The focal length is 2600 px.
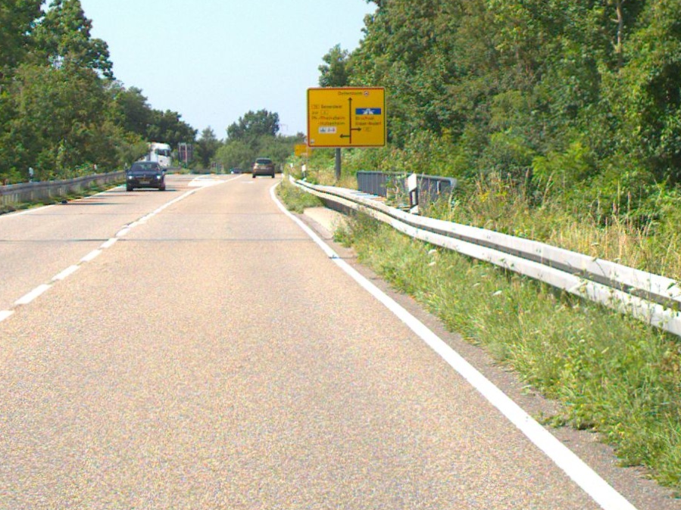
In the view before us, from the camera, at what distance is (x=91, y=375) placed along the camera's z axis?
17667 millimetres

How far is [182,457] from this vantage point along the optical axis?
12883 mm

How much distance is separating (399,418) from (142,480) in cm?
304

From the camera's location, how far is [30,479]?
1220 centimetres

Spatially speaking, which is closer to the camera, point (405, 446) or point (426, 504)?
point (426, 504)

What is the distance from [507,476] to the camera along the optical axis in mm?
12187

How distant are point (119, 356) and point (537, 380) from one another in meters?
3.64

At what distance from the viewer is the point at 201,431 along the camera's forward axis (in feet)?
46.4

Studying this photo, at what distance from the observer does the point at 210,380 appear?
17094 mm

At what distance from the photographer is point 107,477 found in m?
12.0

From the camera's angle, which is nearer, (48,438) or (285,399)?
(48,438)

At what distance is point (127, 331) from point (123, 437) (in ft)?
28.2

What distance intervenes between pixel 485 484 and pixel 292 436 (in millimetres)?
2033

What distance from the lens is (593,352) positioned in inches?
587

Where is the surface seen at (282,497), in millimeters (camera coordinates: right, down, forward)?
(-255, 1056, 11411)

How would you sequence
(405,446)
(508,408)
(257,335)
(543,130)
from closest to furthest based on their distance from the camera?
(405,446)
(508,408)
(257,335)
(543,130)

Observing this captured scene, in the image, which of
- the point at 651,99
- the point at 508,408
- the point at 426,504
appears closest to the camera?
the point at 426,504

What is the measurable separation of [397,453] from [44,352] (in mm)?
6629

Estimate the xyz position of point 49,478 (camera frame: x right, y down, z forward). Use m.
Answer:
(-1.35, 1.03, 12.04)

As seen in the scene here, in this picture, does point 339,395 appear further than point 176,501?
Yes

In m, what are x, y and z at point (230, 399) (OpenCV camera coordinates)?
(-0.67, 0.88, 15.86)

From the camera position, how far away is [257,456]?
509 inches

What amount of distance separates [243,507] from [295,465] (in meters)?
1.46
